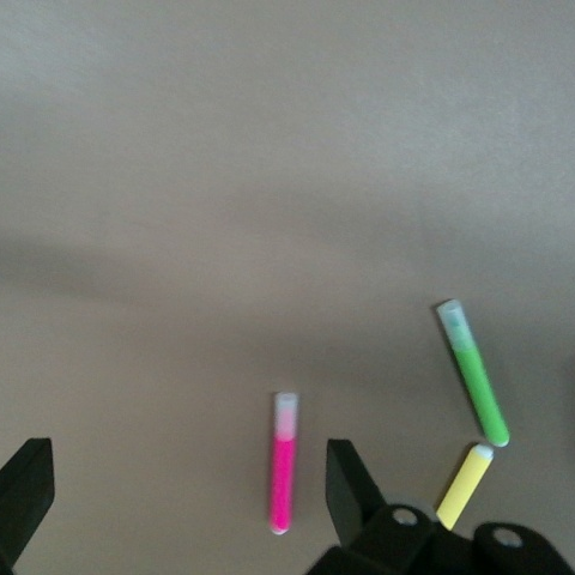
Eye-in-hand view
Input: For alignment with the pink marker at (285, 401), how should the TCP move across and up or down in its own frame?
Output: 6.1 cm to the right, then 3.7 cm down
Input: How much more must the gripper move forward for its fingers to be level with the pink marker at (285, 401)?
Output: around 18.6 cm
